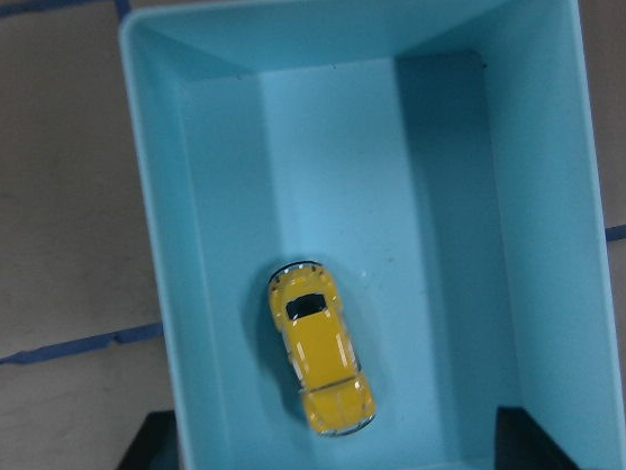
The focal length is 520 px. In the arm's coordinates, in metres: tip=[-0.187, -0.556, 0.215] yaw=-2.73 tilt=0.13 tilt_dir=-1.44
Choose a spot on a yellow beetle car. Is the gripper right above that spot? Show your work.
Yellow beetle car: pixel (320, 345)
Going straight down, the gripper lands at: (304, 333)
Error right in the picture: about 0.010 m
Error up in the picture: about -0.008 m
Picture right, in the arm's axes = (cos(yaw), sin(yaw)) = (cos(-2.73), sin(-2.73)) = (-0.916, -0.400)
Picture up, in the arm's axes = (-sin(yaw), cos(yaw)) = (0.400, -0.916)
Move = error right * picture right + error up * picture up = 0.010 * (-0.916, -0.400) + (-0.008) * (0.400, -0.916) = (-0.012, 0.003) m
Goal = tip + move = (-0.187, -0.556) + (-0.012, 0.003) = (-0.199, -0.553) m
Length of the move = sqrt((-0.012)^2 + 0.003^2) = 0.012 m
Lined up (within 0.02 m)? 0.012 < 0.02, so yes
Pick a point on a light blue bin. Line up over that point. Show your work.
Light blue bin: pixel (150, 188)
Going straight down, the gripper lands at: (304, 333)
Error right in the picture: about -0.082 m
Error up in the picture: about 0.088 m
Picture right, in the arm's axes = (cos(yaw), sin(yaw)) = (cos(-2.73), sin(-2.73)) = (-0.916, -0.400)
Picture up, in the arm's axes = (-sin(yaw), cos(yaw)) = (0.400, -0.916)
Move = error right * picture right + error up * picture up = -0.082 * (-0.916, -0.400) + 0.088 * (0.400, -0.916) = (0.110, -0.048) m
Goal = tip + move = (-0.187, -0.556) + (0.110, -0.048) = (-0.077, -0.604) m
Length of the move = sqrt(0.110^2 + (-0.048)^2) = 0.120 m
Lined up already (within 0.02 m)? 0.120 >= 0.02, so no
